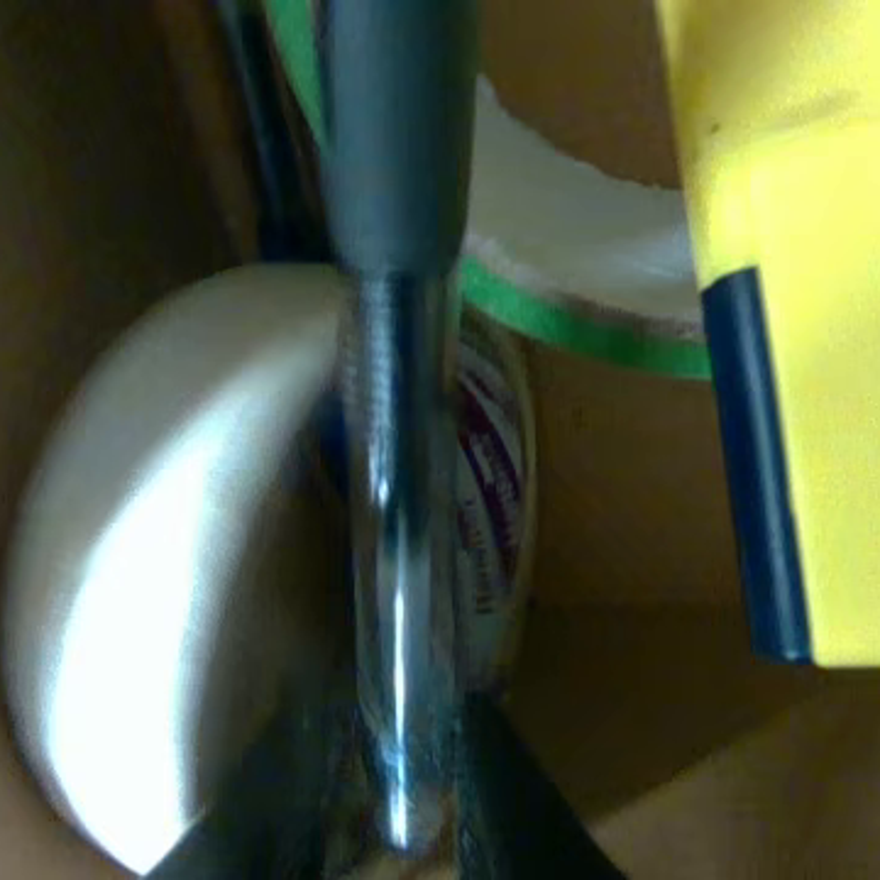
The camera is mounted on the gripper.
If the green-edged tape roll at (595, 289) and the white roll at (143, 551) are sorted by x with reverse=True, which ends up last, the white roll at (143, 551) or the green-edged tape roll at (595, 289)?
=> The white roll
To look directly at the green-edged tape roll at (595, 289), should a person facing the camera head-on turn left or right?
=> Left
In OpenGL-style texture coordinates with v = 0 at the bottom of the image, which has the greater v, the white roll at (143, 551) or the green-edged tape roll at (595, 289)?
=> The green-edged tape roll
